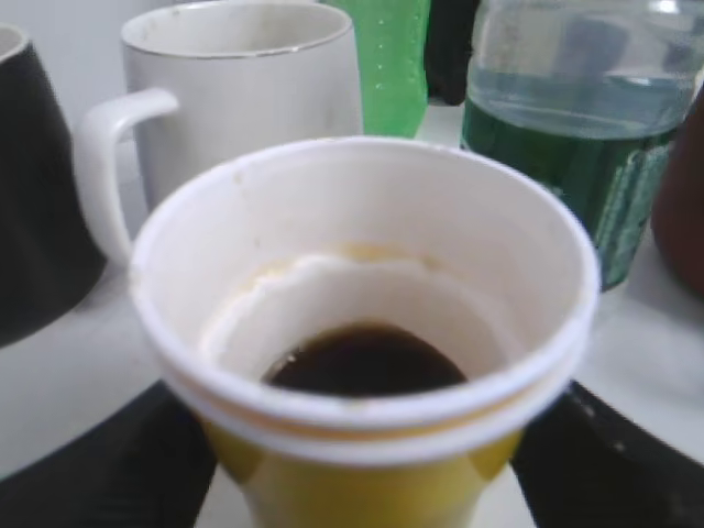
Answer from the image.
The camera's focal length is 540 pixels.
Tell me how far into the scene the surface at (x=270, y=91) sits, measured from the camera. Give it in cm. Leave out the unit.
17.0
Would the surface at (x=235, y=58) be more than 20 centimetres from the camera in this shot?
Nope
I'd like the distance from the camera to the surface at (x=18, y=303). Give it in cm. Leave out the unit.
18.0
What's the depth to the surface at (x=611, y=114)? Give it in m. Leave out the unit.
0.133
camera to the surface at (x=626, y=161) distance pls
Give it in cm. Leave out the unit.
13.8
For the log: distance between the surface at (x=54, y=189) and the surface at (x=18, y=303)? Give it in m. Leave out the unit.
0.039
